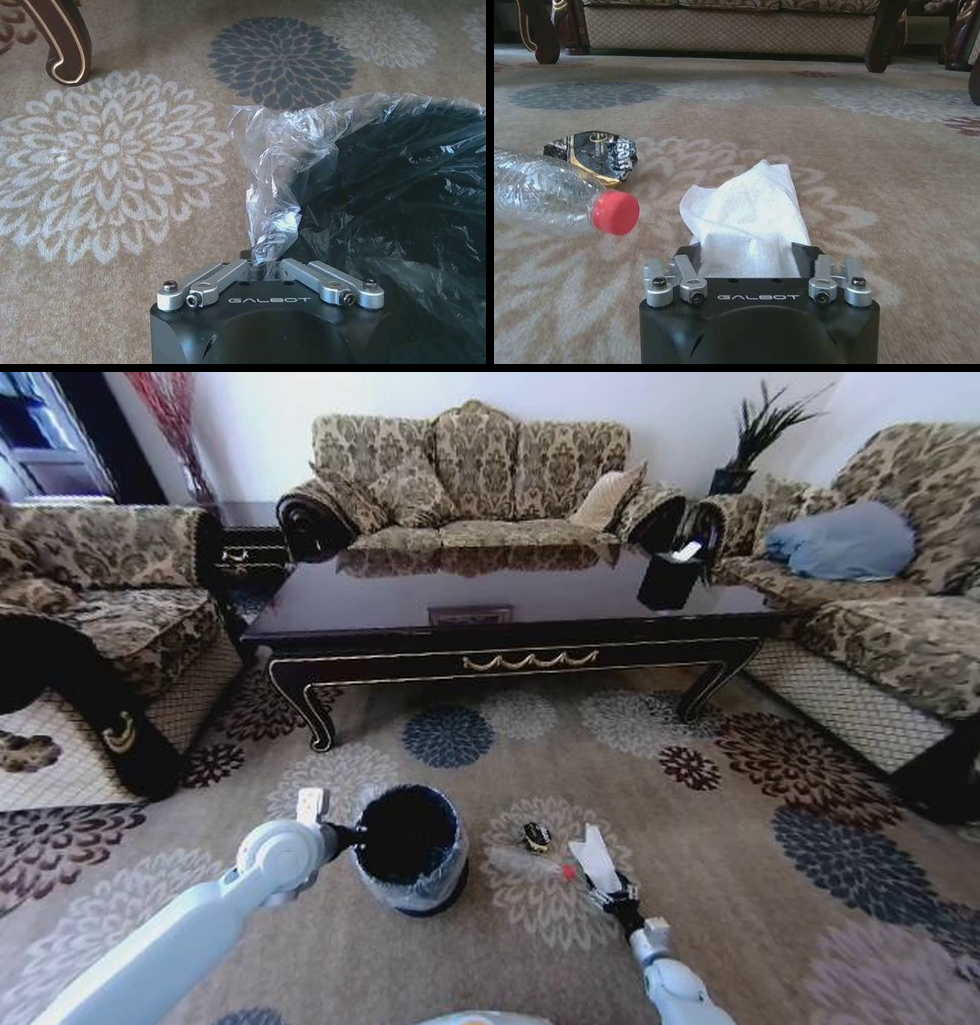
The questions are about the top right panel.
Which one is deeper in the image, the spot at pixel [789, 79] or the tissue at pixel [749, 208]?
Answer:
the spot at pixel [789, 79]
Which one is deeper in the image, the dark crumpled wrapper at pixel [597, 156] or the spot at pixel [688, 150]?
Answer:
the spot at pixel [688, 150]
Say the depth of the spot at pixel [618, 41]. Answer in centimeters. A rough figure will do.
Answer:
171 cm
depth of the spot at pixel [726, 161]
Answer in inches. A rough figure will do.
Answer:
16 in
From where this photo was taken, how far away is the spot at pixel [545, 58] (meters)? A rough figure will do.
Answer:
1.34 m
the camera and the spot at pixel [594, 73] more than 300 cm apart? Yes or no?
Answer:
no
